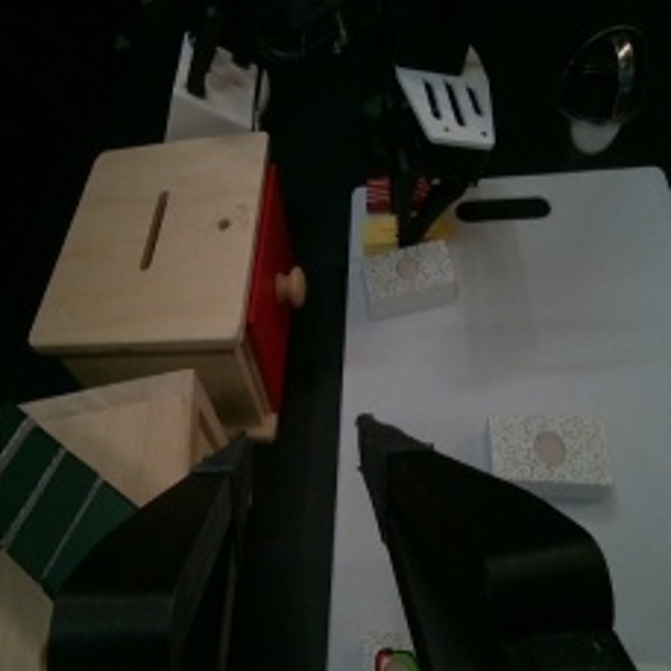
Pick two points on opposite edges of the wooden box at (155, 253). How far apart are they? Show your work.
Physical size ≈ 17.1 cm
Endpoints: (71, 226), (300, 300)
Size in pixels = √((300 − 71)² + (300 − 226)²) = 241 px
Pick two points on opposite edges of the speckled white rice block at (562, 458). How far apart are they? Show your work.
Physical size ≈ 6.7 cm
Endpoints: (493, 458), (608, 458)
Size in pixels = 608 − 493 = 115 px
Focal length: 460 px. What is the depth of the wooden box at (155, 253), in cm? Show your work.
Depth = focal length × physical size ÷ size in pixels = 460 × 17.1 ÷ 241 = 32.6 cm
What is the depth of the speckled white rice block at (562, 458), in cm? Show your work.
Depth = focal length × physical size ÷ size in pixels = 460 × 6.7 ÷ 115 = 26.8 cm
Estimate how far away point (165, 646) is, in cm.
6.9
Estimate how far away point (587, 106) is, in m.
0.385
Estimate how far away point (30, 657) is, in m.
0.190
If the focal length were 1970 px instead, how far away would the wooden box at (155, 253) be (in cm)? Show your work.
Depth = focal length × physical size ÷ size in pixels = 1970 × 17.1 ÷ 241 = 139.8 cm
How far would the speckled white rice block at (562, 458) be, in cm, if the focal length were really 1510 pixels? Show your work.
Depth = focal length × physical size ÷ size in pixels = 1510 × 6.7 ÷ 115 = 88.0 cm
